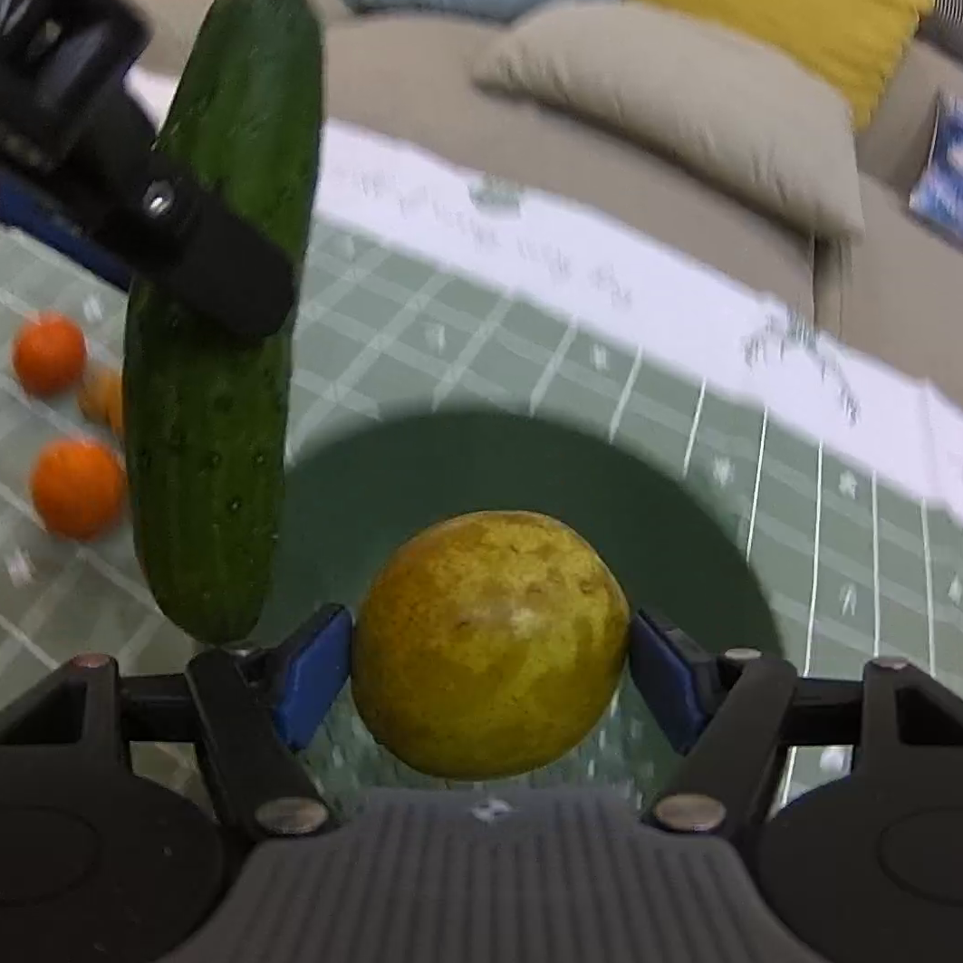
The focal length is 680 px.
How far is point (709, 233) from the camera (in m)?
0.60
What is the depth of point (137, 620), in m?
0.26
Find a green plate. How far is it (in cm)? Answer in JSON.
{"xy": [364, 490], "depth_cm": 25.0}
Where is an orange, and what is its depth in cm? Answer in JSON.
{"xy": [77, 478], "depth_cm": 25.5}
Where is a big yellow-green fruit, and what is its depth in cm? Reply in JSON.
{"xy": [490, 641], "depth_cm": 11.6}
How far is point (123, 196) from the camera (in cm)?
8.4
